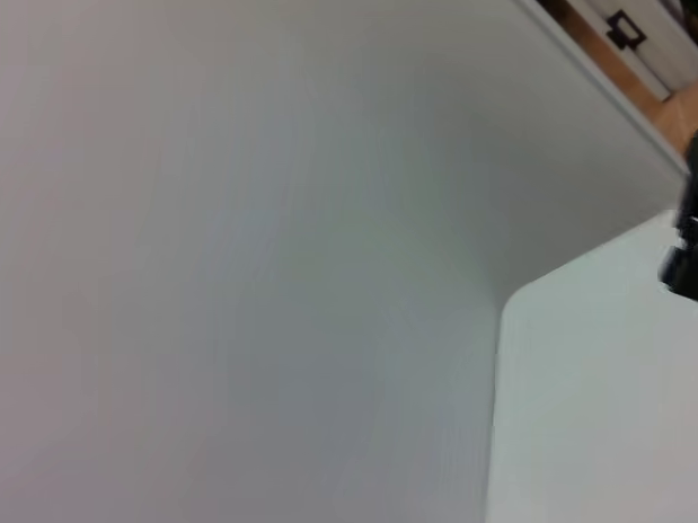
Measured from the camera, the spot at (545,180) is 78cm away.
A straight line from the spot at (270,356) to the spot at (493,27) would be 60cm long.
From the lens, the spot at (493,27) is about 88cm away.
From where the picture was taken, the spot at (212,191) is about 50cm away.
The camera sees the spot at (129,118) at a depth of 49cm.
Between the spot at (212,191) and the spot at (489,501), the distance is 31cm.
